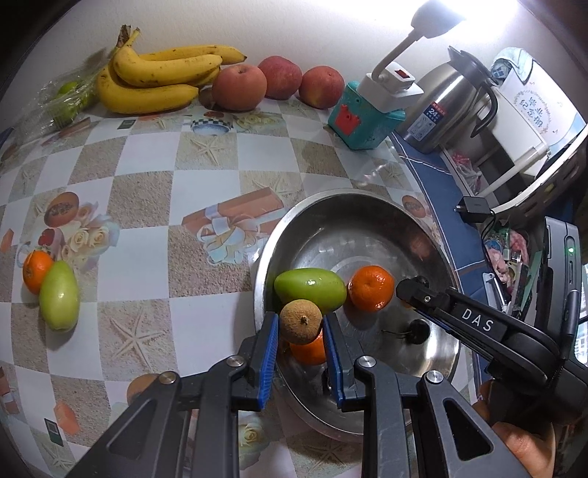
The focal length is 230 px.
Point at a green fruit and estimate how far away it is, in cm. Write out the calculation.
Position in the image: (323, 288)
Endpoints: (275, 279), (346, 297)
Size in pixels = sqrt((346 - 275)^2 + (297 - 279)^2) = 73 px
Actual size: about 5.5 cm
Depth = focal length * actual size / size in pixels = 230 * 5.5 / 73 = 17.3 cm
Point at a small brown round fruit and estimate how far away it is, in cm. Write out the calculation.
Position in the image: (301, 317)
Endpoints: (300, 299), (300, 345)
Size in pixels = 345 - 299 = 46 px
Actual size: about 2.6 cm
Depth = focal length * actual size / size in pixels = 230 * 2.6 / 46 = 13.0 cm
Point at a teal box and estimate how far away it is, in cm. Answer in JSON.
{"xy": [360, 125], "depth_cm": 26.2}
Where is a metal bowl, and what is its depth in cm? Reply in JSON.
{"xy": [341, 231], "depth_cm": 22.7}
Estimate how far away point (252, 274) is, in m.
0.182
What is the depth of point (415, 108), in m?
0.347
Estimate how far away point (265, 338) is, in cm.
9.2
